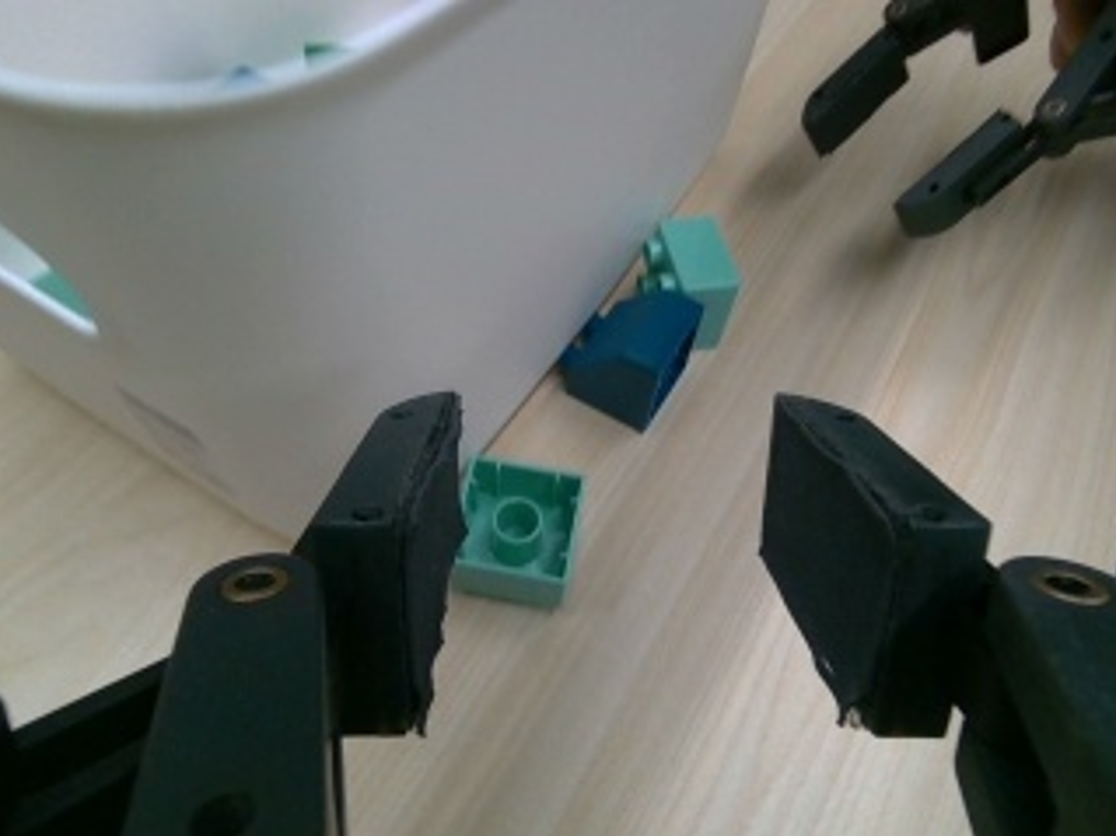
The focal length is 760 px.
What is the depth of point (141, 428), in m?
0.19
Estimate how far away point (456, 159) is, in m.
0.12
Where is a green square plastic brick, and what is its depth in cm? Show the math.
Pixel: (512, 561)
Opposite edges: (509, 599), (525, 467)
Span in pixels = sqrt((525 - 509)^2 + (599 - 467)^2) = 133 px
True span ≈ 3.5 cm
Depth = focal length * true span / span in pixels = 760 * 3.5 / 133 = 20.0 cm
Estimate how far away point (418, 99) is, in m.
0.11
